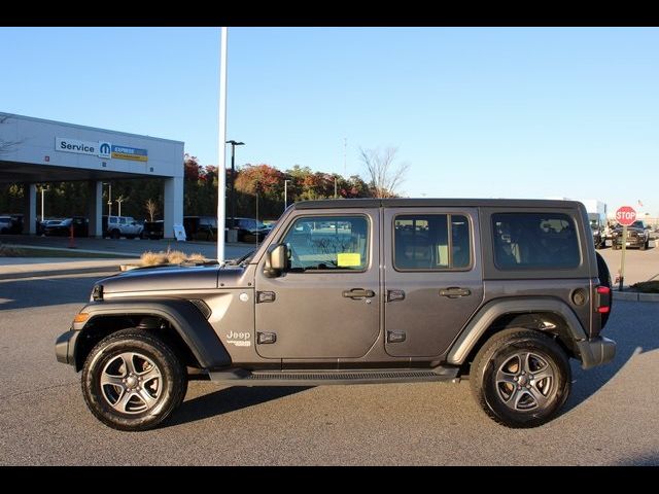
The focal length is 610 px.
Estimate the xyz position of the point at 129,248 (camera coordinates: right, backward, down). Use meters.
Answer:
(-10.61, -32.25, 0.08)

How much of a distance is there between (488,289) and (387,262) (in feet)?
2.93

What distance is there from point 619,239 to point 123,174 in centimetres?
3200

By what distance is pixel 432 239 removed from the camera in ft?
17.4

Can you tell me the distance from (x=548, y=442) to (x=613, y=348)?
1.14m

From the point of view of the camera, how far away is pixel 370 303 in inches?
201

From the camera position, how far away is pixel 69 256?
2425 cm

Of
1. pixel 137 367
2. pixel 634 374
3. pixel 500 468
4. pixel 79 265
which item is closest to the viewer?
pixel 500 468

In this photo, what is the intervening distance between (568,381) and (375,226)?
2101 mm

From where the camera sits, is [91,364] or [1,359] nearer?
[91,364]

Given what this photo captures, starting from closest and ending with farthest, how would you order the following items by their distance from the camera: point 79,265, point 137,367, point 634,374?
point 137,367
point 634,374
point 79,265

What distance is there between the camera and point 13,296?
42.0 feet

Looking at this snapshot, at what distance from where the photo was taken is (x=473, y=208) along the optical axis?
539 centimetres

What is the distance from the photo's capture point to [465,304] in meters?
5.17

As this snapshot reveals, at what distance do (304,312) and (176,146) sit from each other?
1533 inches

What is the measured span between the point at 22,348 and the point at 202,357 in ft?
13.5

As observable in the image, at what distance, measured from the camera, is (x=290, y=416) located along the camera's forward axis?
5336 mm

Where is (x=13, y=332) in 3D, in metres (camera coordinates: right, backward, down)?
(-4.60, -8.88, 1.25)

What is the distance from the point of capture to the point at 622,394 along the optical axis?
19.9 ft

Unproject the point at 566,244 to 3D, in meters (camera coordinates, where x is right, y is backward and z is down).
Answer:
(2.12, -5.43, -0.02)

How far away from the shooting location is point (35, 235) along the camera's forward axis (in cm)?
4831

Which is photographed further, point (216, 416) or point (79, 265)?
point (79, 265)

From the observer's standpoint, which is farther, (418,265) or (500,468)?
(418,265)
